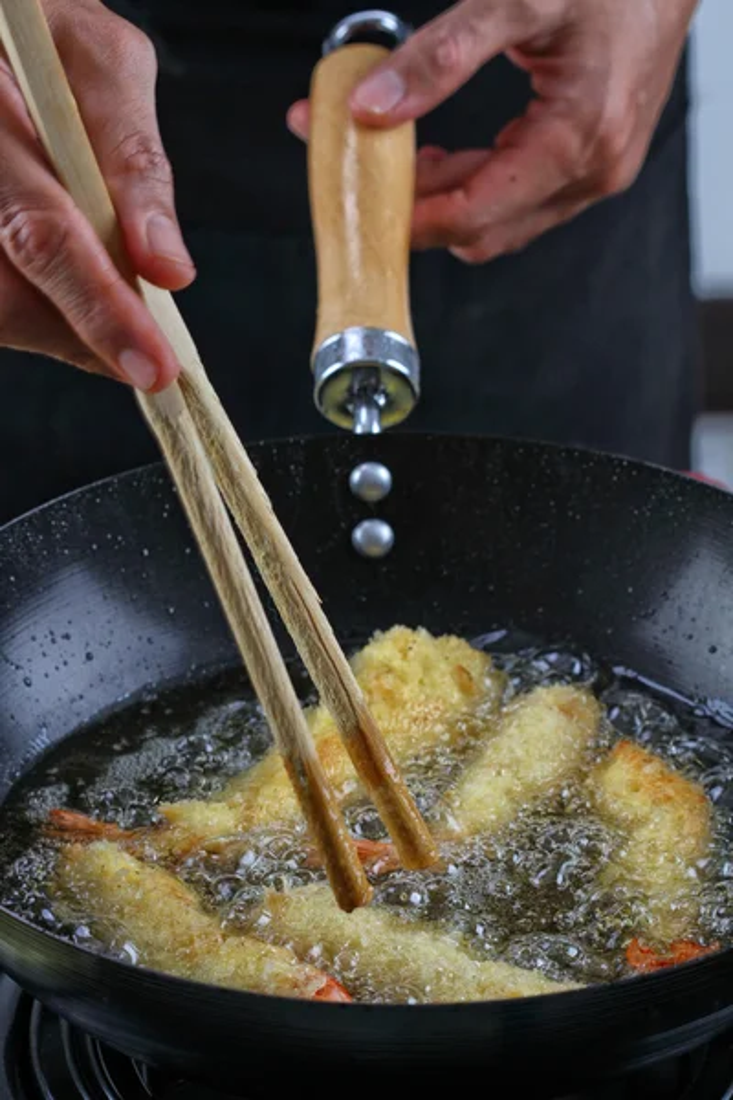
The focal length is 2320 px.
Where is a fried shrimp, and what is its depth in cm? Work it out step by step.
Position in the image: (402, 708)
Endpoints: (57, 833), (490, 660)
Size in the image = sqrt((490 - 57)^2 + (833 - 660)^2) = 466 px
Actual size ≈ 14.0 cm
Depth = focal length * actual size / size in the image = 2320 * 14.0 / 466 = 69.7 cm
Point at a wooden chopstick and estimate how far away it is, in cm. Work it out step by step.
Position in the image: (297, 600)
Endpoints: (149, 286), (424, 864)
Size in the image = sqrt((424 - 149)^2 + (864 - 286)^2) = 640 px
Actual size ≈ 16.0 cm
Depth = focal length * actual size / size in the image = 2320 * 16.0 / 640 = 58.0 cm
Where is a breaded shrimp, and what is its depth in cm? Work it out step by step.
Position in the image: (391, 952)
Endpoints: (259, 912), (567, 989)
Size in the image = sqrt((567 - 259)^2 + (989 - 912)^2) = 317 px
Actual size ≈ 8.1 cm
Depth = focal length * actual size / size in the image = 2320 * 8.1 / 317 = 59.3 cm
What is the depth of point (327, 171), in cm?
67.8
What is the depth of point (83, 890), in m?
0.623
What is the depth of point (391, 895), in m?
0.620
